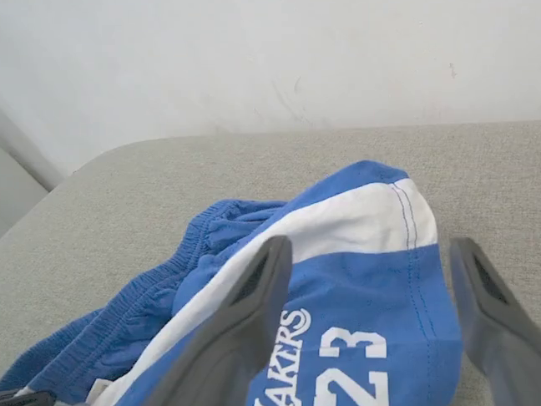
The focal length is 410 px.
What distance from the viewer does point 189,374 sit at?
73mm

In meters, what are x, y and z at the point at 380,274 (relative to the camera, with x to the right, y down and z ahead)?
(0.055, 0.036, 0.204)

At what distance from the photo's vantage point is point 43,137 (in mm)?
1056

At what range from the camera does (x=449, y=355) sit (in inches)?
6.80

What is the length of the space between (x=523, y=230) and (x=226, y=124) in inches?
22.86

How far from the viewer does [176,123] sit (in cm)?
81.0

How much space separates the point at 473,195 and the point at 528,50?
258 mm

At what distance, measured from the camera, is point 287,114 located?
67.0 cm

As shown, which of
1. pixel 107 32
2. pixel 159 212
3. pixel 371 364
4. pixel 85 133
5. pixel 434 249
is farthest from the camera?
pixel 85 133

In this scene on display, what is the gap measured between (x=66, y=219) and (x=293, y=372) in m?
0.46

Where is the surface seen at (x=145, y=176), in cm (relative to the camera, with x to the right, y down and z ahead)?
(-15.0, -3.2, 56.8)

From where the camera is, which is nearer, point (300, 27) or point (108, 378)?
point (108, 378)

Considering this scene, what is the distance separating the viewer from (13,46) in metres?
0.87

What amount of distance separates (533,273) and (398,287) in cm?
9.2

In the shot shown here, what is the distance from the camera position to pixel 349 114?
2.005 feet

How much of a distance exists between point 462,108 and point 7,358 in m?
0.54

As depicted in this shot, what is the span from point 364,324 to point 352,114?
0.47m

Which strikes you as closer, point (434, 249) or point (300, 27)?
point (434, 249)

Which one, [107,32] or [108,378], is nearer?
[108,378]

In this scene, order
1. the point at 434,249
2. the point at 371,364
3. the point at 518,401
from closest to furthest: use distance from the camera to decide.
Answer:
the point at 518,401, the point at 371,364, the point at 434,249

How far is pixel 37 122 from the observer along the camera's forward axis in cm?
102.1

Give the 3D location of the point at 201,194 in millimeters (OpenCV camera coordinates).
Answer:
(-68, -9, 461)

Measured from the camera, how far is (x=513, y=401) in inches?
2.43
